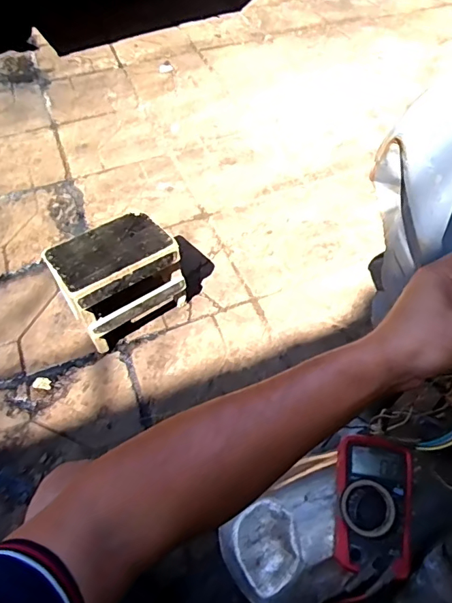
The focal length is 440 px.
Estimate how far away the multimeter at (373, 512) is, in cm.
45.5
